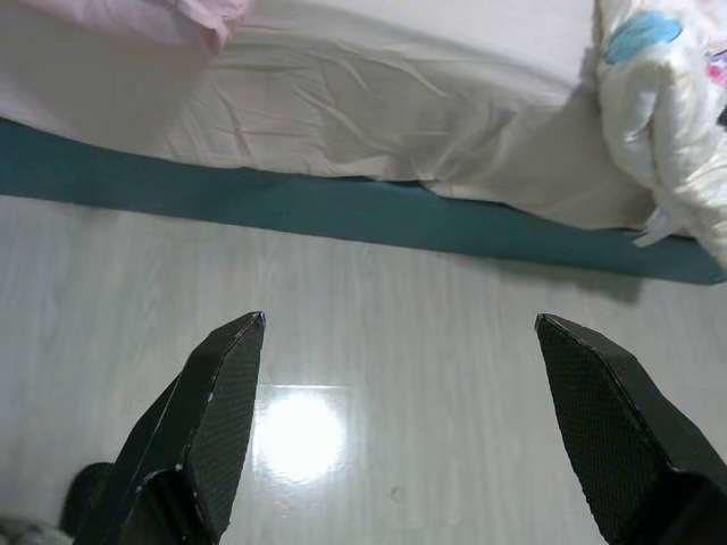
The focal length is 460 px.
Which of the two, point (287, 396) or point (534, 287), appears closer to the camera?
point (287, 396)

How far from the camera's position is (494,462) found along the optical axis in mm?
862

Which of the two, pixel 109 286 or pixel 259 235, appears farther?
pixel 259 235

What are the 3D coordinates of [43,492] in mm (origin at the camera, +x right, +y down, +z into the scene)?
(-435, 295, 598)

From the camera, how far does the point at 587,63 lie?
1.907 feet

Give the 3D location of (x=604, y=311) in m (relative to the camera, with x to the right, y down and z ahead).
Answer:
(0.583, 0.100, 1.108)

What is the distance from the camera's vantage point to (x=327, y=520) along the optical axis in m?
0.711

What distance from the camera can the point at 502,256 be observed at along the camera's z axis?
100.4 centimetres

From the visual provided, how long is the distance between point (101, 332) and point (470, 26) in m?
0.675

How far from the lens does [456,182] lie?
2.373ft

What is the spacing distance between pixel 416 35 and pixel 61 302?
0.640 metres

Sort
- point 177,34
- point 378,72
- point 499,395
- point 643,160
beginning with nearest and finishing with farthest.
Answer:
1. point 177,34
2. point 378,72
3. point 643,160
4. point 499,395

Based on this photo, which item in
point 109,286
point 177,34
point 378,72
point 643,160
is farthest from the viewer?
point 109,286

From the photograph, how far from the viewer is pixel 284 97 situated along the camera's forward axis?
53.5 cm

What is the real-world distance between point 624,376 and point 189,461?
74mm

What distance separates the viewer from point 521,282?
1035 millimetres

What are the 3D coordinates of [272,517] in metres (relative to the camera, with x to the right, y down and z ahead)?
(-0.147, 0.374, 0.682)

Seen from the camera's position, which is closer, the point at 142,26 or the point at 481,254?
the point at 142,26

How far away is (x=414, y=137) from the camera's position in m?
0.619

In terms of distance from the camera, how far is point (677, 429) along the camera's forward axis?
7.0cm

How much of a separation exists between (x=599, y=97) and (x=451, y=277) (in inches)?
18.50

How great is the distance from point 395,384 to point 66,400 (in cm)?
52.6

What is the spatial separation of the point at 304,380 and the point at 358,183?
349 mm
